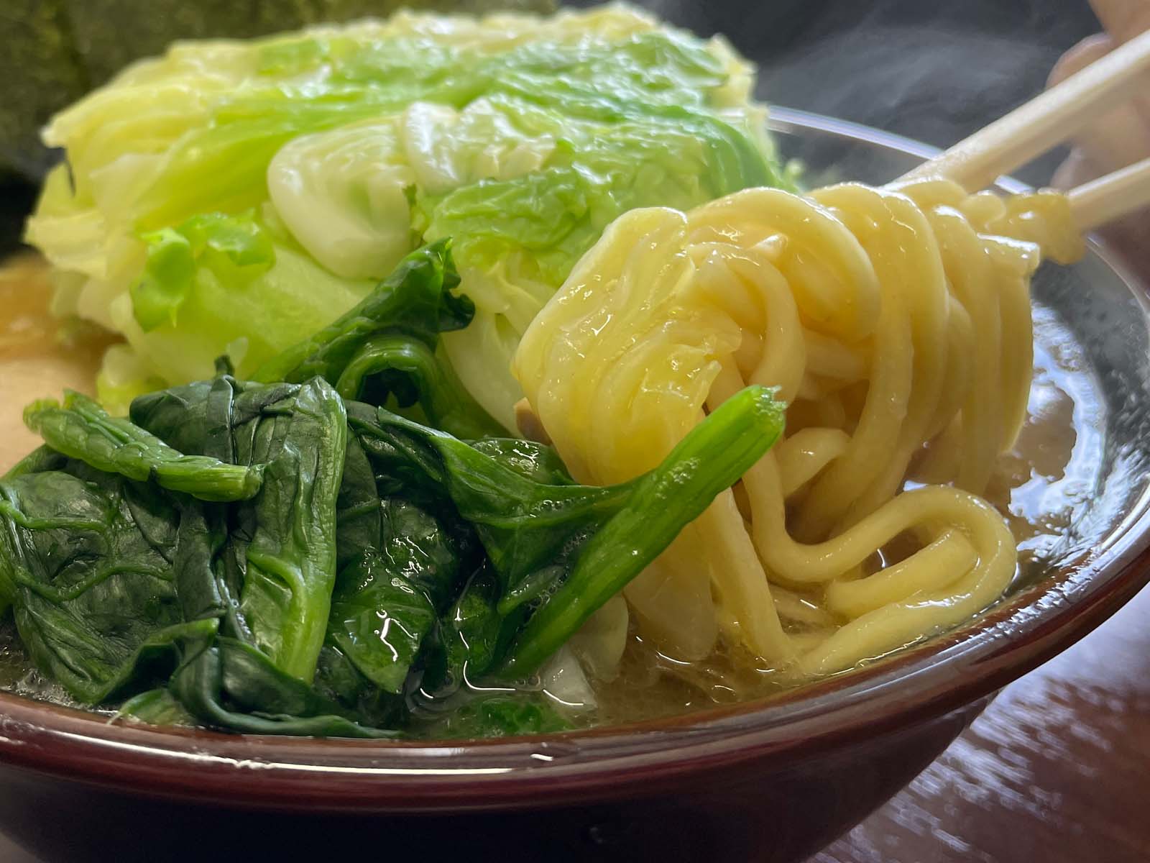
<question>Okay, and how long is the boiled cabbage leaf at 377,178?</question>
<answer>Best guess, 5.6 in.</answer>
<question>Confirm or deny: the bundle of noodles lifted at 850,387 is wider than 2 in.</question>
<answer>yes</answer>
